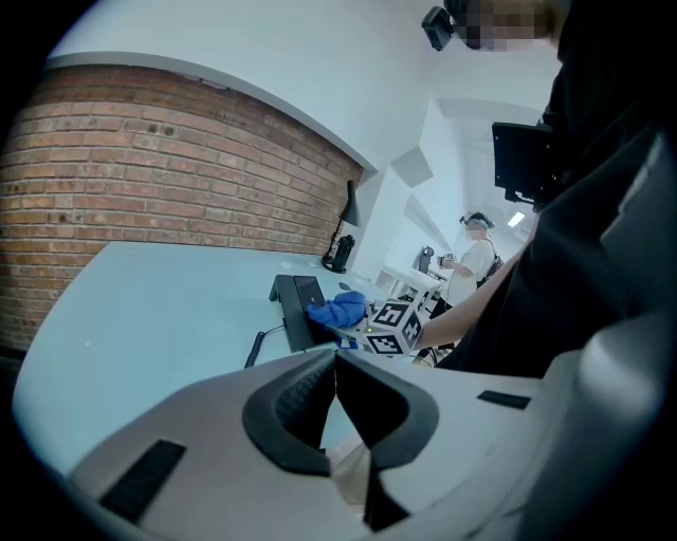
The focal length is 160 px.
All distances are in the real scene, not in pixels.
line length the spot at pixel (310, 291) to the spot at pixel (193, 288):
32.7 cm
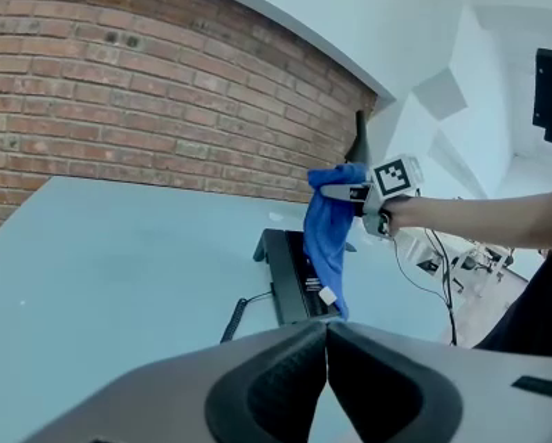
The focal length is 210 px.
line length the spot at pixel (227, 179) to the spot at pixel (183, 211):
26.4 cm
